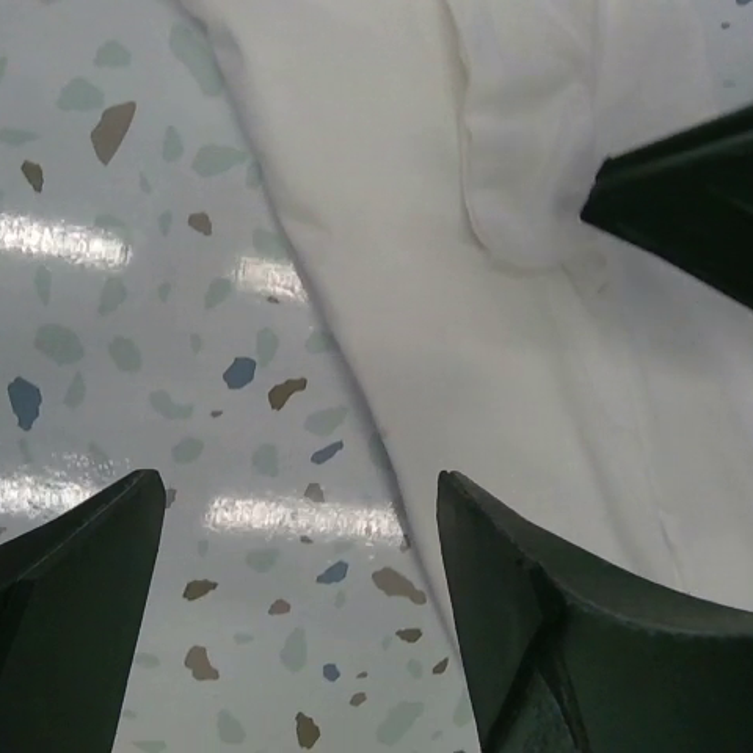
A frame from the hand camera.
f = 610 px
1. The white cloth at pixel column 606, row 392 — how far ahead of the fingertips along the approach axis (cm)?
11.9 centimetres forward.
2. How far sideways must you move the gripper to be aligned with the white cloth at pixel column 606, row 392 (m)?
Should be 0.148 metres right.
